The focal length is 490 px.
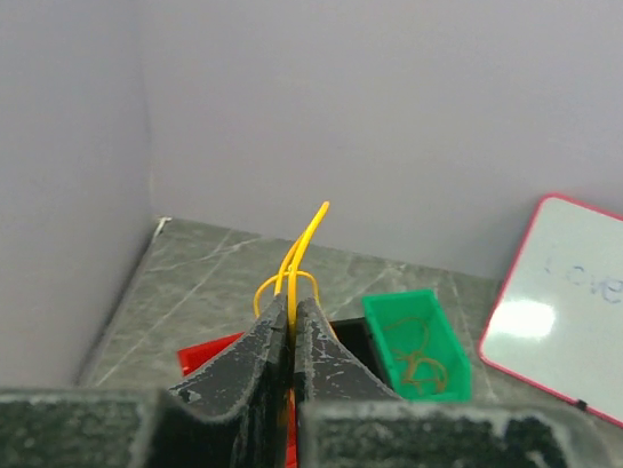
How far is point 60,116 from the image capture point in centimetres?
52.8

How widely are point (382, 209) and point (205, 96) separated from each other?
0.348 m

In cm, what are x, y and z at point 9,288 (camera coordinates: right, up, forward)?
(-30.0, -5.5, 48.9)

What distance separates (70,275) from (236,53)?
1.245 feet

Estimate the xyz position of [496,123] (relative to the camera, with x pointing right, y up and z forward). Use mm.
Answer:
(277, 166, 736)

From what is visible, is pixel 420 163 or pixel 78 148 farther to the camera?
pixel 420 163

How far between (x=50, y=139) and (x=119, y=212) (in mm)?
238

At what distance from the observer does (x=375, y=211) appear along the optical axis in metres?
0.870

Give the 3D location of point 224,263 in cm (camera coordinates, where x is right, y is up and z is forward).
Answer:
(-15.1, -5.2, 86.5)

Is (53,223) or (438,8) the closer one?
(53,223)

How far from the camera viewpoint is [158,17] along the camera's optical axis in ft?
2.276

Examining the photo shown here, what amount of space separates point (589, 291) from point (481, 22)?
0.438 m

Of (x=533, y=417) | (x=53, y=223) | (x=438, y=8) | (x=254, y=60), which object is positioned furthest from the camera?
(x=254, y=60)

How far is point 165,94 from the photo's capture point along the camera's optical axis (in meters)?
0.774

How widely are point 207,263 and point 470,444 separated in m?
0.850

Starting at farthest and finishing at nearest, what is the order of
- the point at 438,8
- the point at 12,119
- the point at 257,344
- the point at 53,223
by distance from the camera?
1. the point at 438,8
2. the point at 53,223
3. the point at 12,119
4. the point at 257,344

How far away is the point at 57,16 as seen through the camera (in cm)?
49.3

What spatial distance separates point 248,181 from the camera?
2.829 feet

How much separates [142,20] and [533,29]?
0.533 m

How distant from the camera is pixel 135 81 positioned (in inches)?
28.48

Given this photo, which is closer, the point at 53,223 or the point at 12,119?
the point at 12,119

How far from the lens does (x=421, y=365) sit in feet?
2.483

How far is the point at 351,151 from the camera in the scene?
2.623 ft
